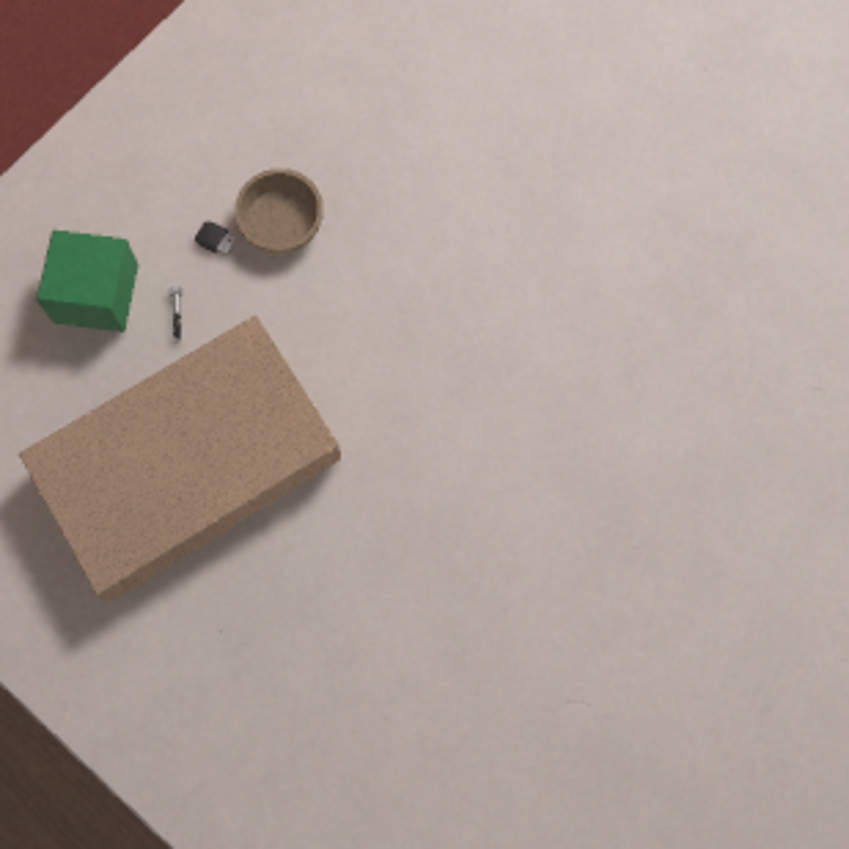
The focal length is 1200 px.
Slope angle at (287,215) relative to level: 0°
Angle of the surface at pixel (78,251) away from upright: 90°
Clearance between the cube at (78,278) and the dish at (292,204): 80 mm
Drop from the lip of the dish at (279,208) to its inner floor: 21 mm
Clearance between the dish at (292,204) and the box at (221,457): 60 mm
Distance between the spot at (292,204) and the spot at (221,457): 217 mm
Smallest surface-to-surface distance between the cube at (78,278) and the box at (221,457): 55 mm
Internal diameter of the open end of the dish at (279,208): 58 mm
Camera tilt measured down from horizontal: 76°
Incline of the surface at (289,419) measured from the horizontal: 0°
